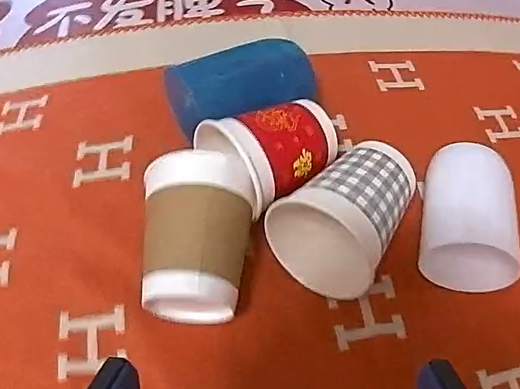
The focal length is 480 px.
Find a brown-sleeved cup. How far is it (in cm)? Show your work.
Position in the image: (199, 193)
Edge pixels: (196, 323), (199, 150)
Apparent span = √((199 - 196)² + (323 - 150)²) = 173 px
Real span ≈ 10.3 cm
Distance from the camera = focal length · real span / apparent span = 480 · 10.3 / 173 = 28.6 cm
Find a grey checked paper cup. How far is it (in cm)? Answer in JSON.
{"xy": [328, 235], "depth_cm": 27.2}
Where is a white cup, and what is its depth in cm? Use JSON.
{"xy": [470, 228], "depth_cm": 27.0}
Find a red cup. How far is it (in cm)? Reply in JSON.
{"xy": [285, 144], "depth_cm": 29.6}
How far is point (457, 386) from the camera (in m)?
0.101
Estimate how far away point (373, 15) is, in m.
0.482
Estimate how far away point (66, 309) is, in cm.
28.6
